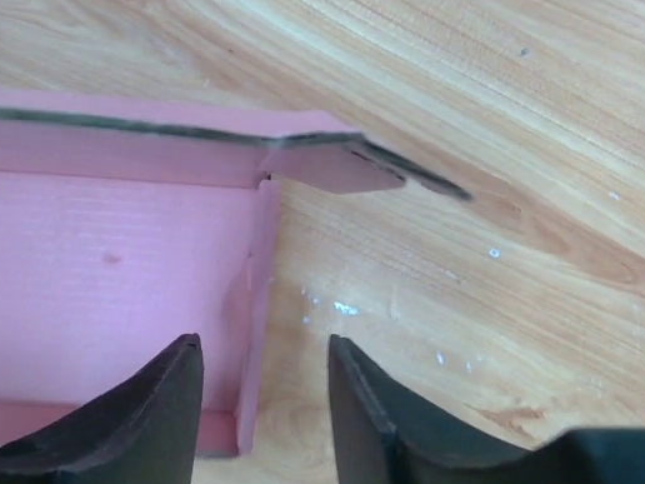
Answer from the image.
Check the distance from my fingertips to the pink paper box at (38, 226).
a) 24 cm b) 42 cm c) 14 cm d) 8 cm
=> d
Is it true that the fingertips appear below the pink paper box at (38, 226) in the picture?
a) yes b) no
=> a
